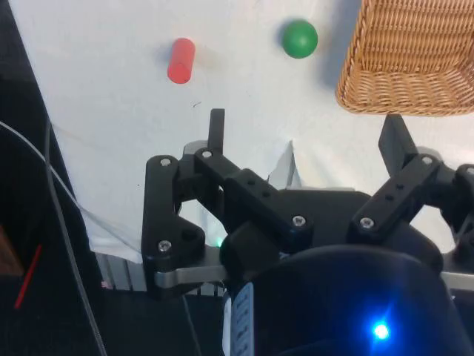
- If you faced the camera, which of your ears, right or left, would be nearer to the woven wicker basket seen at [408, 55]?
- left
- Of the green ball and the red cylinder seen at [181, 61], how many sit further right in the photo than the red cylinder seen at [181, 61]: none or one?
- one
- Which is horizontally closer to the image's left edge, the red cylinder seen at [181, 61] or the green ball?
- the red cylinder
